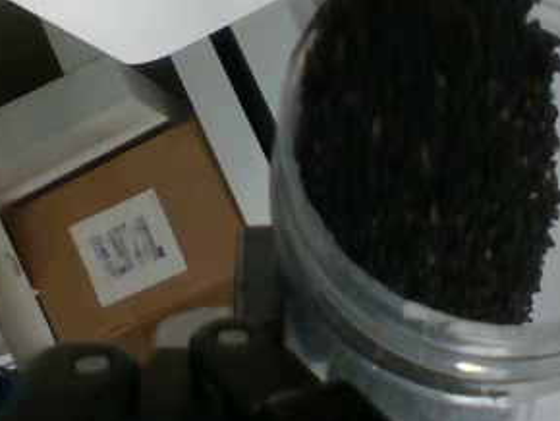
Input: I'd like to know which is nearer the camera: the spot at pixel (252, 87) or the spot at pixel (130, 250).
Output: spot at pixel (252, 87)
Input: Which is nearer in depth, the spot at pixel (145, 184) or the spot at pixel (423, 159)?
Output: spot at pixel (423, 159)
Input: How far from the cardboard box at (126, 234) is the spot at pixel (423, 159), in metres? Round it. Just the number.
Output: 1.1
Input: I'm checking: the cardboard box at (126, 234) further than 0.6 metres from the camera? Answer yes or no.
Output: Yes
